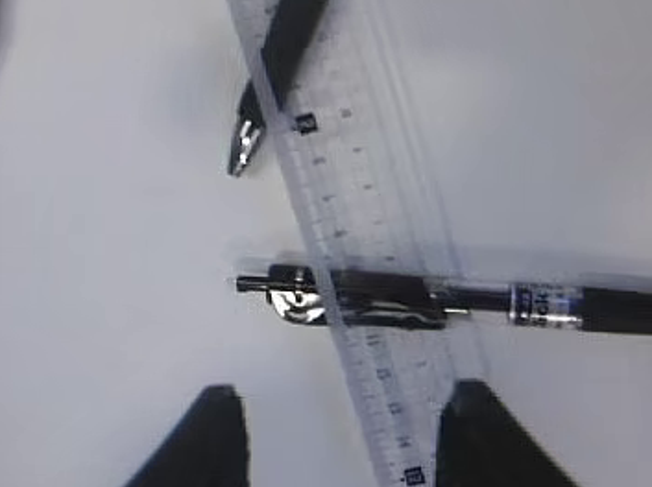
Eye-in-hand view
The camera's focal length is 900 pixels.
Input: Is the black pen at (x=372, y=299) beyond where the jaws end up after a 6 centimetres advance along their pointing direction? Write 1 for yes and 0 for no.
Output: 1
Input: Is the ruler at (x=348, y=152) beyond where the jaws end up after a 30 centimetres advance along their pointing direction? Write 1 for yes and 0 for no.
Output: 0
Input: How far to the side of the end effector does the black pen at (x=372, y=299) lie (cm)? A rough figure will do. Say it as you would aloud.
Output: One centimetre to the right
